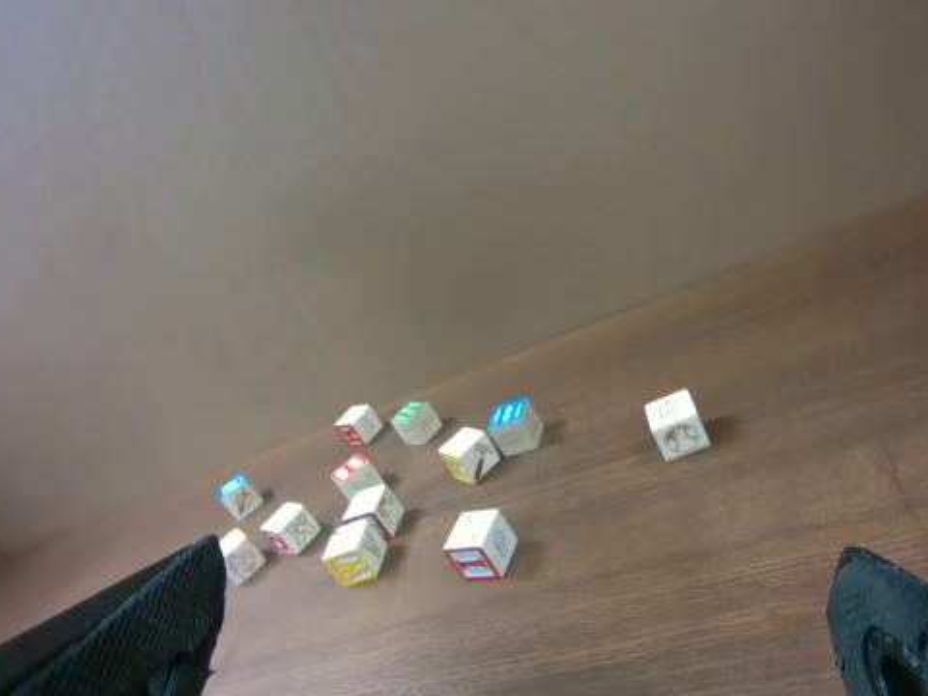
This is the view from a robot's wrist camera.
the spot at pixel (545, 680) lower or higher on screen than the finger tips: lower
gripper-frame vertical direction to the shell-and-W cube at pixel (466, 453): down
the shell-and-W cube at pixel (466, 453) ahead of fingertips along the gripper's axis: 323 mm
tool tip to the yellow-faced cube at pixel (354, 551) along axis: 255 mm
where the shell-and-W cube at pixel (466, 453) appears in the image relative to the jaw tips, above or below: above
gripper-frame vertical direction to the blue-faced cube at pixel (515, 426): down
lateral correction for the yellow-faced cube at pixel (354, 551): left
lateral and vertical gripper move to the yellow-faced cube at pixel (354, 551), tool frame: left: 119 mm; down: 231 mm
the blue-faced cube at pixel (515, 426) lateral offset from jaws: left: 12 mm
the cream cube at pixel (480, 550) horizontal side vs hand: left
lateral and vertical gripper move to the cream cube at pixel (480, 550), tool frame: left: 29 mm; down: 188 mm
